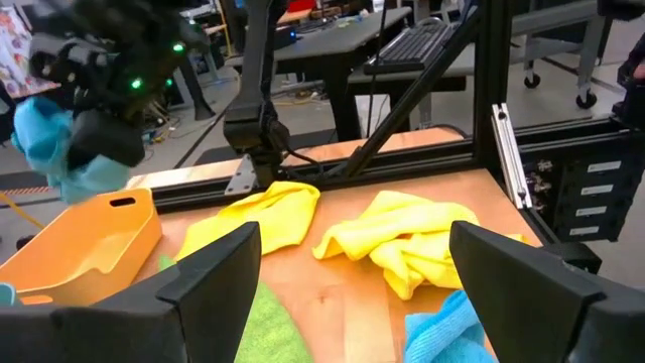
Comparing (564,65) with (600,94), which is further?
(564,65)

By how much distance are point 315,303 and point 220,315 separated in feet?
1.019

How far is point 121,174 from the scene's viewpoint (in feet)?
1.077

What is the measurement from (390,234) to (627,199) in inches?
17.69

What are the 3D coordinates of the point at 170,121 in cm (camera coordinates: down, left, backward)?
(-86.2, 210.5, -443.7)

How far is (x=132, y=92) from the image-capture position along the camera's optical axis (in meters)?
0.325

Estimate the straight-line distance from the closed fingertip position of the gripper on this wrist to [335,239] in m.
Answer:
0.290

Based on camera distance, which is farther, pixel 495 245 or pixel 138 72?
pixel 138 72

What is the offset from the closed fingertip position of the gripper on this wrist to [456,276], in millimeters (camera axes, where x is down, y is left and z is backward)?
(73, -121, -215)

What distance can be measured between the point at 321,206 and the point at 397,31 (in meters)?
0.883

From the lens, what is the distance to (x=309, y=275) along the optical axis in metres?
0.406

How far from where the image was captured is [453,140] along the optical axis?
1.911 ft

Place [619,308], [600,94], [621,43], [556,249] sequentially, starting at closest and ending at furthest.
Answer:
[619,308] → [556,249] → [600,94] → [621,43]

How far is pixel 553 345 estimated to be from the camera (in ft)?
0.212

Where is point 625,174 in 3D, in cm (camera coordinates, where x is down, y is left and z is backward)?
(-1.5, -47.1, -50.7)

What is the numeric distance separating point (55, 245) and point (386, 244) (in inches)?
19.78

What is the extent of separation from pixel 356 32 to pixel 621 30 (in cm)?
312.1

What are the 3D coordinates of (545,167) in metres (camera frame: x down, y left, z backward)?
(-0.027, -0.356, -0.523)

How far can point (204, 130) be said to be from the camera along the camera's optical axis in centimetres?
386.6

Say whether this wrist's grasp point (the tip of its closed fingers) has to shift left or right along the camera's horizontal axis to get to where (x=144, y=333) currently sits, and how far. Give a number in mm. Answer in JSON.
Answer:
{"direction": "left", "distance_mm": 38}

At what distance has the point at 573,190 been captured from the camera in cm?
52.7

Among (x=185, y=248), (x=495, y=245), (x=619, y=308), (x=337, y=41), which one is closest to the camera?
(x=619, y=308)

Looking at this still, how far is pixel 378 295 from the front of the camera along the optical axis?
0.360 meters

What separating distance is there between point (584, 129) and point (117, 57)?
0.663 meters

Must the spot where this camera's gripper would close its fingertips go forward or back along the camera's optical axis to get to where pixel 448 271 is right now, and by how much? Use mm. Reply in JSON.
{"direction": "forward", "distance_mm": 216}

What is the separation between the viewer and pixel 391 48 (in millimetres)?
934

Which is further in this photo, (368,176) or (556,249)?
(368,176)
